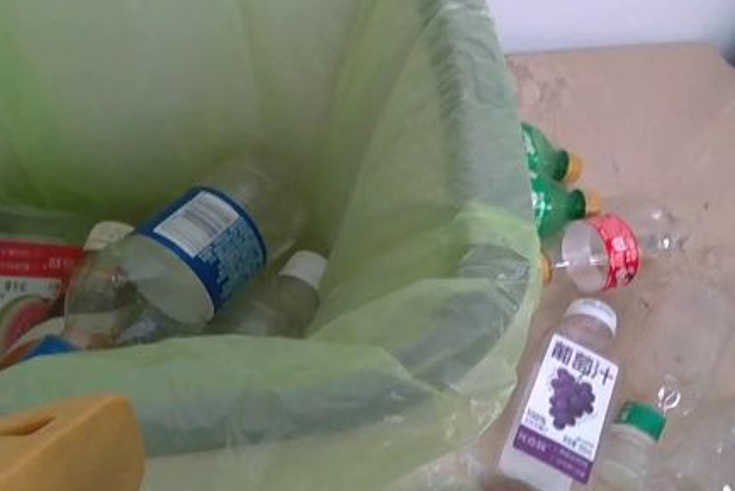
Query: If we want the gripper farther from the bottle seen at (277,310), do we nudge it right or left?
Result: right
Query: is the gripper left of the bin seen at (148,4)? True or false?
Result: false
Query: Toward the bin seen at (148,4) in the image: is the bottle seen at (277,310) moved up or down?
Result: up
